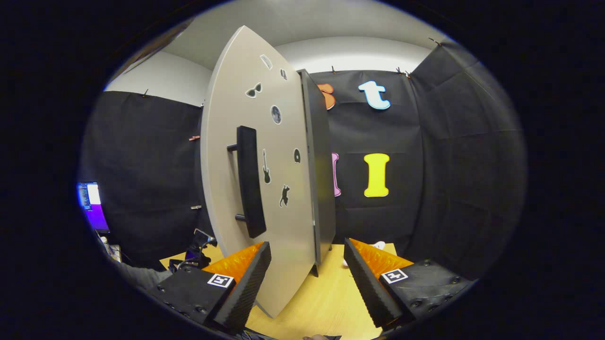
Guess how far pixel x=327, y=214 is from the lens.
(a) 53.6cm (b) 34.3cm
(a) 53.6cm
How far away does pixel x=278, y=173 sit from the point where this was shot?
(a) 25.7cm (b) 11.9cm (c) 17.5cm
(a) 25.7cm
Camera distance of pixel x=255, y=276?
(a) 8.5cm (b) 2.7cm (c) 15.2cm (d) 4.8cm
(a) 8.5cm
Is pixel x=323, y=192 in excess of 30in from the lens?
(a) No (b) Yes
(a) No
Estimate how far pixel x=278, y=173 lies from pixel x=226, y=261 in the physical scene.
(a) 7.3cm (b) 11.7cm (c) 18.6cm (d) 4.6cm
(c) 18.6cm
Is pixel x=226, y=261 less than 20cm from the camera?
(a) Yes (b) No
(a) Yes
